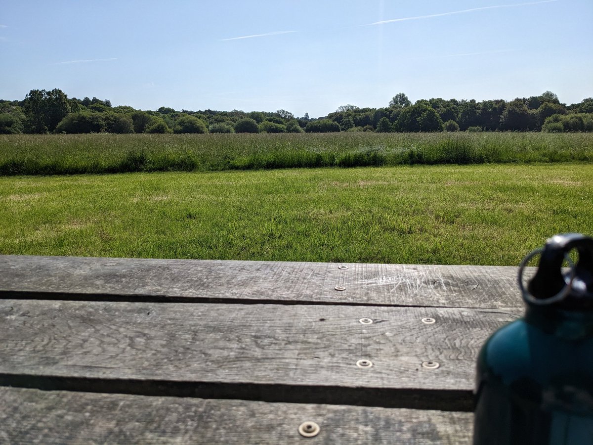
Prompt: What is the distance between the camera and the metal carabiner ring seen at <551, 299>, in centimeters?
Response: around 33.6 cm

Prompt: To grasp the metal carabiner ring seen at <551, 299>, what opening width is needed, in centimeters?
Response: around 3.0 cm

